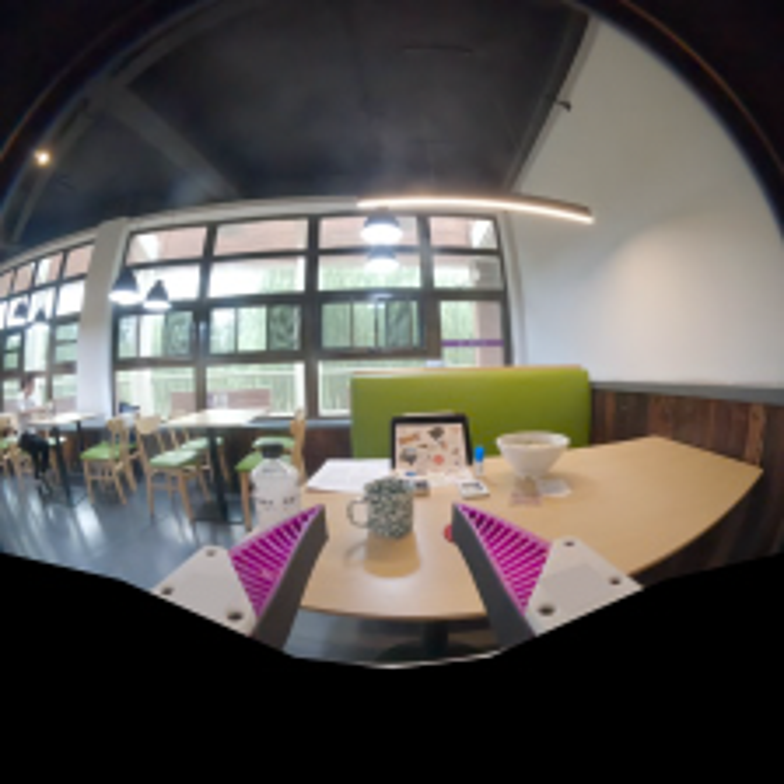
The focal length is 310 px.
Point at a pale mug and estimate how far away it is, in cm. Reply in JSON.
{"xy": [383, 512], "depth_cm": 49.3}
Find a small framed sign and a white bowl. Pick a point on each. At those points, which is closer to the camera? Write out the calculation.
Small framed sign: at (428, 442), depth ≈ 91.1 cm
White bowl: at (533, 456), depth ≈ 67.8 cm
Depths: 67.8 < 91.1
Closer: white bowl
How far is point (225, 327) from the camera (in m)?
2.778
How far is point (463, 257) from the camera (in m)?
3.008
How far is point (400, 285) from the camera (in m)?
2.984
